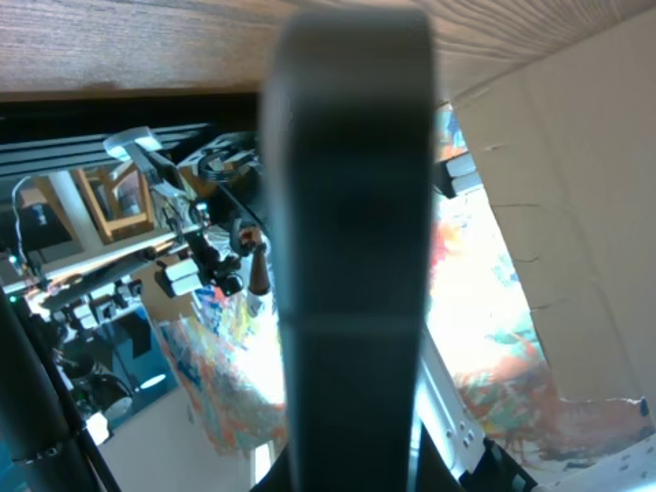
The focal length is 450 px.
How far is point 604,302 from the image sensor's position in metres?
0.75

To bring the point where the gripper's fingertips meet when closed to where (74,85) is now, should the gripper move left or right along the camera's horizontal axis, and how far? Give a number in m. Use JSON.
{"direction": "left", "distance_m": 0.123}

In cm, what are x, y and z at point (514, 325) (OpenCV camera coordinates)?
(104.2, 44.7, 239.1)

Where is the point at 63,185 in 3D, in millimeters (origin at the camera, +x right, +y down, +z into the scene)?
(-962, -222, 1692)

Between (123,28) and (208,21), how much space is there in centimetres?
3.5

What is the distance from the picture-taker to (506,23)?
39.7cm

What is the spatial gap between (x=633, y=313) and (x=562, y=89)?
40.5 centimetres

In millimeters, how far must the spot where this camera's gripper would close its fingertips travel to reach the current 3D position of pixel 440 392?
301

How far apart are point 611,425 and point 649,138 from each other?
2173 millimetres

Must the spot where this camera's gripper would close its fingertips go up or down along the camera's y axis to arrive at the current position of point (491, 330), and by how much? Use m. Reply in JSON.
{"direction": "down", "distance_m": 0.450}

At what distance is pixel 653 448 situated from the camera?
0.28 metres

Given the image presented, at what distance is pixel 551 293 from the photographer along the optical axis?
811mm

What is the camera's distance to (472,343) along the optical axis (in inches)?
101.15

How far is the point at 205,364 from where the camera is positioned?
3829 mm

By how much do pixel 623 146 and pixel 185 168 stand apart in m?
0.66

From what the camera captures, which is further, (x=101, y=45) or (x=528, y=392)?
(x=528, y=392)

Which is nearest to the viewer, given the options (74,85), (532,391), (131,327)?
(74,85)

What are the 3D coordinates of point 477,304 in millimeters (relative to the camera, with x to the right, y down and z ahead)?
(858, 333, 2475)

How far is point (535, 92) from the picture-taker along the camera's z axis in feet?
2.35

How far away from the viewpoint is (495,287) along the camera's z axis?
2.39 meters

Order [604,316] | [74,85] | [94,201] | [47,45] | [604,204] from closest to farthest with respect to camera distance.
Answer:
1. [47,45]
2. [74,85]
3. [604,204]
4. [604,316]
5. [94,201]

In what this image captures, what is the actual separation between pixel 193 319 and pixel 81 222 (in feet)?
7.07

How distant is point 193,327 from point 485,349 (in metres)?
2.38

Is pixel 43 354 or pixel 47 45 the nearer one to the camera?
pixel 47 45

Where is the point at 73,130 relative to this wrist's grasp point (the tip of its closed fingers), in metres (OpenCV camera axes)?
(-0.132, -0.091, 0.133)

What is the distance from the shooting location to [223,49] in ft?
0.76

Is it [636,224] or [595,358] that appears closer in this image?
[636,224]
